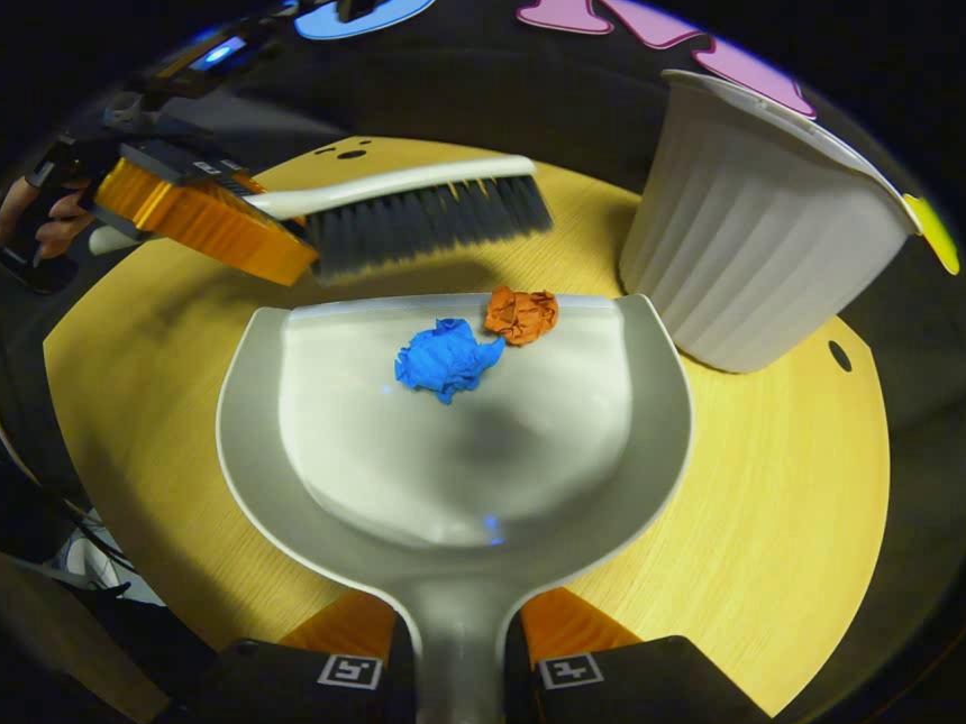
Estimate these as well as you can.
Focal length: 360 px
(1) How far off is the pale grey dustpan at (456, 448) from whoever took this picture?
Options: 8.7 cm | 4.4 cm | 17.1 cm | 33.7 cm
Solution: 17.1 cm
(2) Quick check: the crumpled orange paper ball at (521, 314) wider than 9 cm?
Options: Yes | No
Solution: No
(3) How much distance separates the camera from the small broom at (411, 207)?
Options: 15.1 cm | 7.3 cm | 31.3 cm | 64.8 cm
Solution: 15.1 cm
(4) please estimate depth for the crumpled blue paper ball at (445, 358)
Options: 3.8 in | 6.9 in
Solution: 6.9 in
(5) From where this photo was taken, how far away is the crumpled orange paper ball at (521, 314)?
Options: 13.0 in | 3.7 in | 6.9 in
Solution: 6.9 in
